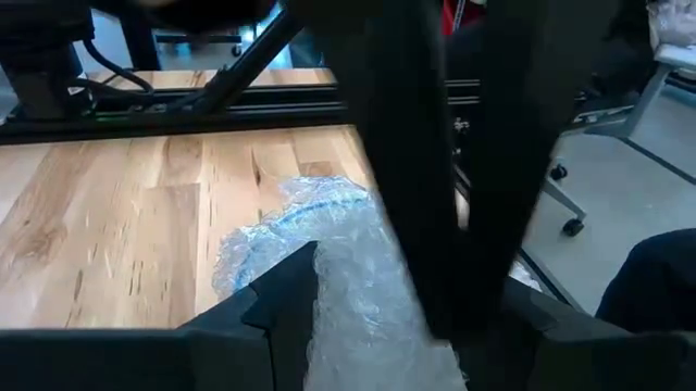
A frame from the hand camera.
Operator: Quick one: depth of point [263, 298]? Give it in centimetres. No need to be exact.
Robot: 7 centimeters
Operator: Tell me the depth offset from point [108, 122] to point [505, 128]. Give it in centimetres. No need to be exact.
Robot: -26 centimeters
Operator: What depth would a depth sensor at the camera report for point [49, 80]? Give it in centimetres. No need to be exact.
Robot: 29 centimeters
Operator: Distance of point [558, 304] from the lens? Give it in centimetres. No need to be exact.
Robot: 7 centimeters
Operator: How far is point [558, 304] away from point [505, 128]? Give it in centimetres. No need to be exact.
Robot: 4 centimeters
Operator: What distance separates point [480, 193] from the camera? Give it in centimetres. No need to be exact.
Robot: 5 centimeters
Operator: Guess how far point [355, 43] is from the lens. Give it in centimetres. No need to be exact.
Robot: 4 centimeters
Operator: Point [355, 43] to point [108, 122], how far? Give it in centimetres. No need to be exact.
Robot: 34 centimeters
